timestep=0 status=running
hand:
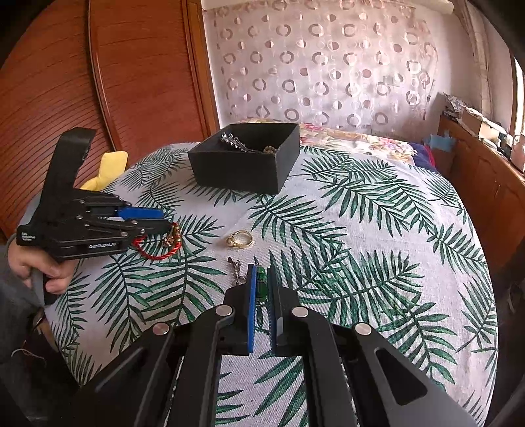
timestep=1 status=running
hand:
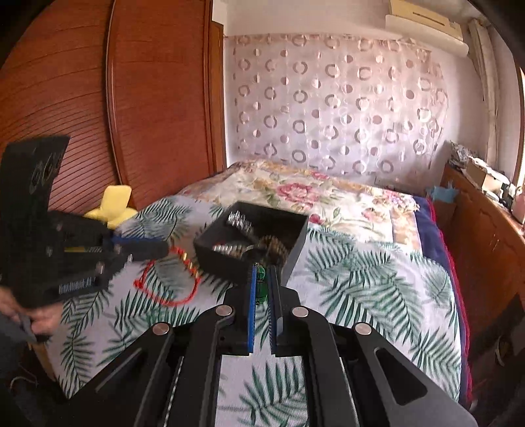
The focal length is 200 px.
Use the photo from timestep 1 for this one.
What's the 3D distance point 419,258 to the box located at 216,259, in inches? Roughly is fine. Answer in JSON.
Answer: {"result_in": 14}
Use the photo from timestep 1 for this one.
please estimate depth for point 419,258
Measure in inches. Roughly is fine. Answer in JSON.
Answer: {"result_in": 11}
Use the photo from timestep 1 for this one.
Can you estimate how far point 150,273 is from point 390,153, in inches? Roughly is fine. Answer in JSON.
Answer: {"result_in": 82}
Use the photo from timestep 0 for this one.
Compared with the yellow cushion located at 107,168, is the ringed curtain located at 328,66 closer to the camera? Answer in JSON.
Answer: {"result": false}
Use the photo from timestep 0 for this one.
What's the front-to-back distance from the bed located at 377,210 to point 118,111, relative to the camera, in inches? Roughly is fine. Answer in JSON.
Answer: {"result_in": 19}
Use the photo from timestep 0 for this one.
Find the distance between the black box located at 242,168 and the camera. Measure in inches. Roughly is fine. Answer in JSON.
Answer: {"result_in": 9}
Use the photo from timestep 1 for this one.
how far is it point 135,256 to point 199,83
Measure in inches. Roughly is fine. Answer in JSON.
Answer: {"result_in": 52}
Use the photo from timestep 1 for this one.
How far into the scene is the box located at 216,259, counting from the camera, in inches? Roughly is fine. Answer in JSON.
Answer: {"result_in": 10}
